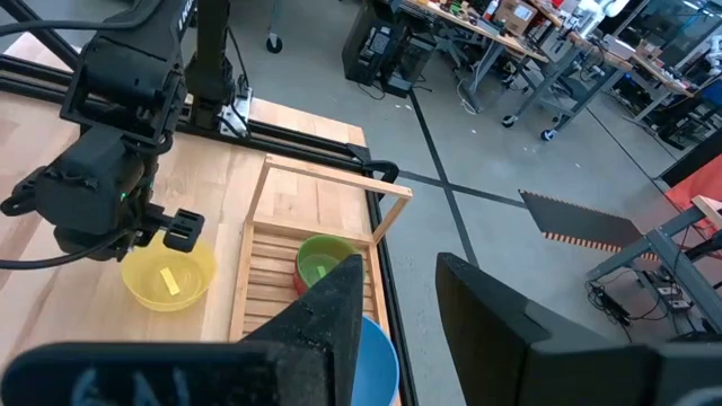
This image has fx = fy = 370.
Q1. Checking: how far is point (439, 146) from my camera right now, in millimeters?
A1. 2911 millimeters

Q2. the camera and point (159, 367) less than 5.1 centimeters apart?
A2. yes

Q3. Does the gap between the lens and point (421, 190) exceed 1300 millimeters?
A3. yes

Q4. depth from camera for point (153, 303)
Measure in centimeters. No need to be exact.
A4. 48 centimeters

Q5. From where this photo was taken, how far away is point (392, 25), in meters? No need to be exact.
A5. 2.74 meters

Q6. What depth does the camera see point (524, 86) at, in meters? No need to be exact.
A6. 4.58 meters

